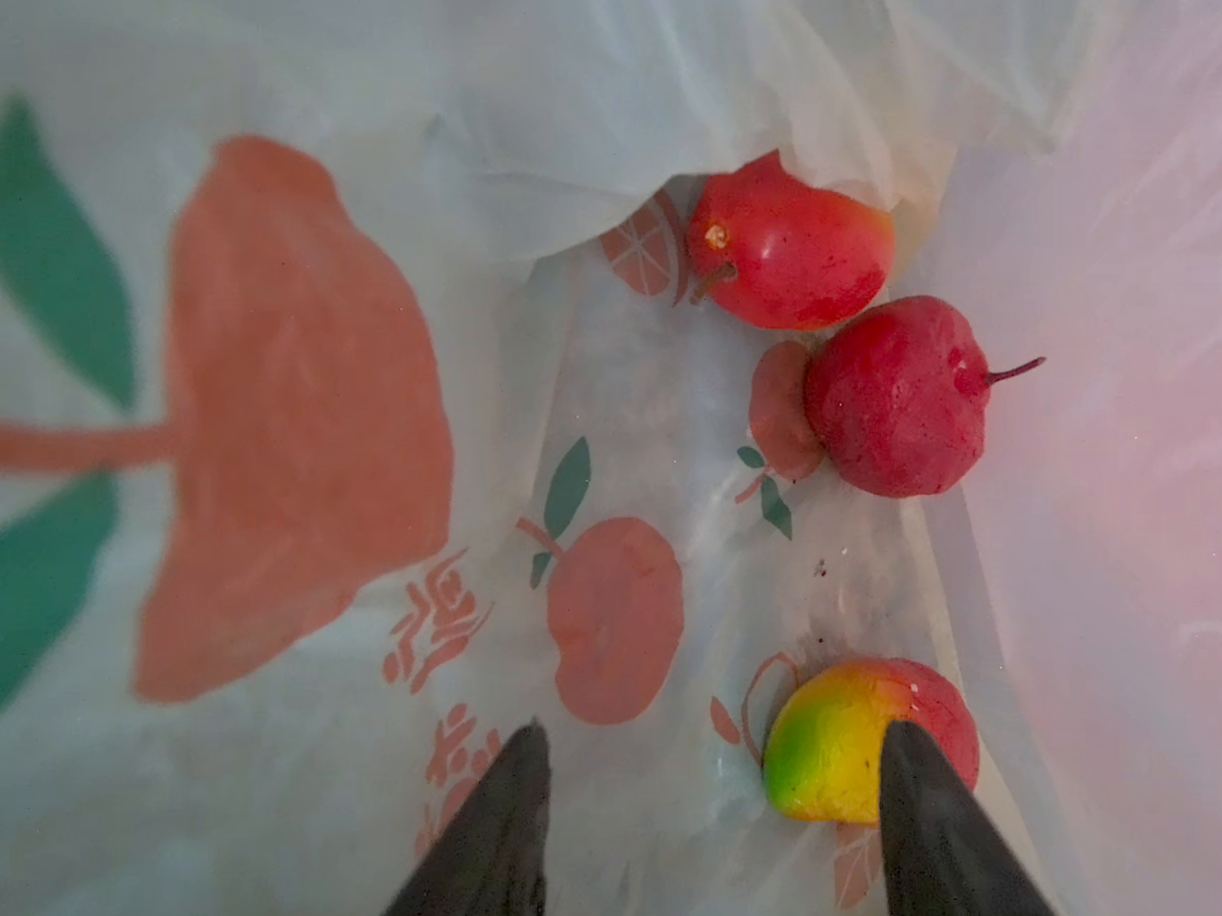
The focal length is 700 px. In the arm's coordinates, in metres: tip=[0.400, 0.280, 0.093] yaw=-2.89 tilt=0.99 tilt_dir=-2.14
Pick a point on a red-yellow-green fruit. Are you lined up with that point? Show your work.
Red-yellow-green fruit: at (826, 743)
Going straight down, the gripper lands at: (437, 648)
Offset right in the image: about 0.115 m
Offset up in the image: about -0.041 m
Image right, in the arm's axes = (cos(yaw), sin(yaw)) = (cos(-2.89), sin(-2.89)) = (-0.969, -0.249)
Image up, in the arm's axes = (-sin(yaw), cos(yaw)) = (0.249, -0.969)
Move = offset right * image right + offset up * image up = 0.115 * (-0.969, -0.249) + (-0.041) * (0.249, -0.969) = (-0.122, 0.011) m
New position = tip + move = (0.400, 0.280) + (-0.122, 0.011) = (0.278, 0.291) m
Distance to move = sqrt((-0.122)^2 + 0.011^2) = 0.122 m
Lined up (within 0.02 m)? 0.122 >= 0.02, so no
